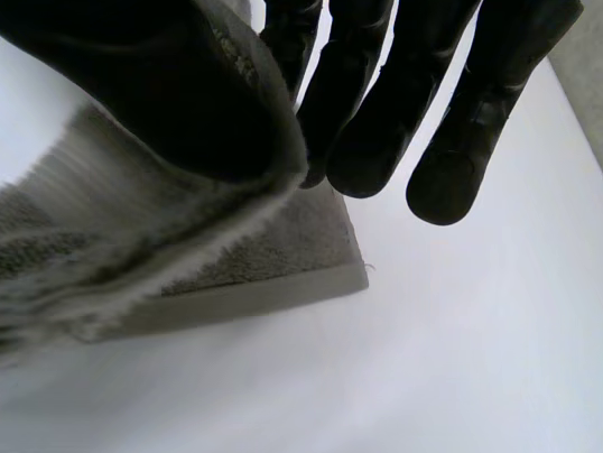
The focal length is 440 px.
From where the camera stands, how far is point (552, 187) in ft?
1.706

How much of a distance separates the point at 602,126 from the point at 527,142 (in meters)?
0.172

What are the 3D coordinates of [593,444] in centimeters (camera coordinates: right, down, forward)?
(26.4, 19.8, 39.8)

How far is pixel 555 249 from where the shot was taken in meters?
0.479

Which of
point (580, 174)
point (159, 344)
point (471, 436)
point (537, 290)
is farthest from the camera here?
point (580, 174)

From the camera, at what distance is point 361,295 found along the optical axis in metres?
0.315

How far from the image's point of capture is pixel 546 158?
536 millimetres

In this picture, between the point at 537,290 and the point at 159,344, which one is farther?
the point at 537,290

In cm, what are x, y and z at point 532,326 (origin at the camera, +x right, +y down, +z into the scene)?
(21.5, 9.3, 40.8)

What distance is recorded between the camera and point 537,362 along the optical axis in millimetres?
394

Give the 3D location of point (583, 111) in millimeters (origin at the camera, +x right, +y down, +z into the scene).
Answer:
(397, -162, 615)

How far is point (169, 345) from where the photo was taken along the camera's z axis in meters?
0.234

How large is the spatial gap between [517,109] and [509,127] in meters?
0.042

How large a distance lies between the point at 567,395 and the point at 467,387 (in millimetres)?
136

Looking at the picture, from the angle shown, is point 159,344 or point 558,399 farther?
point 558,399

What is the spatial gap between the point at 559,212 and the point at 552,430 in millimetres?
250

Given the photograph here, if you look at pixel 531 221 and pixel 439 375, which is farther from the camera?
pixel 531 221

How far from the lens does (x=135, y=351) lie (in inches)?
8.85

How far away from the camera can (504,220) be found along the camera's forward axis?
44.3cm

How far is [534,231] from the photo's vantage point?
467 millimetres

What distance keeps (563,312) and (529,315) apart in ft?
0.200

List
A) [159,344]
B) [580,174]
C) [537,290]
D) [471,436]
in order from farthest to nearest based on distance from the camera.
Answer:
[580,174] > [537,290] > [471,436] > [159,344]

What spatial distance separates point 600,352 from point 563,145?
0.873 ft
